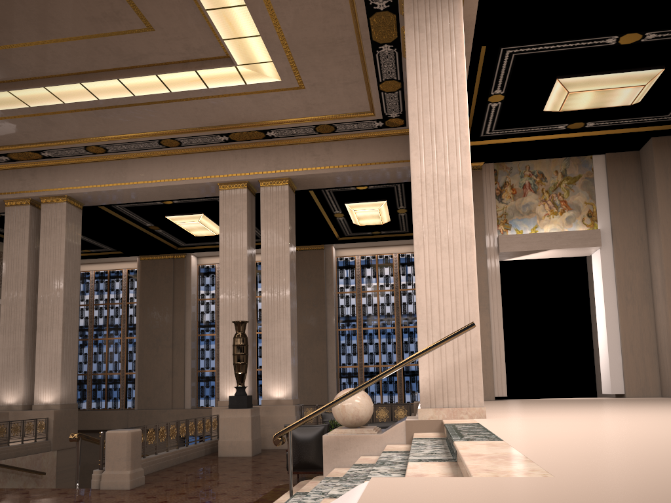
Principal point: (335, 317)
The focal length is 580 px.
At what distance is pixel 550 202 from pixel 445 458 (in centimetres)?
1028

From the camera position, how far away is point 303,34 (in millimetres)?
9799

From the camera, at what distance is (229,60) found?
1067 centimetres

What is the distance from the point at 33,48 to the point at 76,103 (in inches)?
68.4

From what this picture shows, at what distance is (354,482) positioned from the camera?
4.71 meters

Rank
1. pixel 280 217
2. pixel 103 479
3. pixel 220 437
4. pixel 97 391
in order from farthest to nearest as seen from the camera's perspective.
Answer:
pixel 97 391, pixel 280 217, pixel 220 437, pixel 103 479

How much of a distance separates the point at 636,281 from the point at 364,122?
6.87m

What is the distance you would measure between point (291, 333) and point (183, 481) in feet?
17.9

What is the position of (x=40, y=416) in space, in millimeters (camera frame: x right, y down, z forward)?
(-7074, 2377, 13835)

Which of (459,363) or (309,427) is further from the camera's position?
(309,427)

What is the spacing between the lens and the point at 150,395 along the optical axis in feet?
68.3

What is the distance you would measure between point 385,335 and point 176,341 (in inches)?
298

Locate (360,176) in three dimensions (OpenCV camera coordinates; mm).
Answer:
(589, -3389, 13845)

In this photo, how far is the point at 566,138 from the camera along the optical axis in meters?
12.2

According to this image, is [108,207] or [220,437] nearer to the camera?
[220,437]

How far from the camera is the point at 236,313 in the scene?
13.7 meters

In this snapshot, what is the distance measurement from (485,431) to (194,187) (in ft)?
37.8

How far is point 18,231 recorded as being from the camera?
1480 centimetres

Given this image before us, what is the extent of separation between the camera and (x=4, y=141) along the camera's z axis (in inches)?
539

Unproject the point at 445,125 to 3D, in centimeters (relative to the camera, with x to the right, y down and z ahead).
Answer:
(129, -227, 681)

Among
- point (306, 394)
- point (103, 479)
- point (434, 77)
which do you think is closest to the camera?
point (434, 77)

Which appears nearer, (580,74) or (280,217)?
(580,74)

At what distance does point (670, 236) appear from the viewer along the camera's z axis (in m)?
11.7
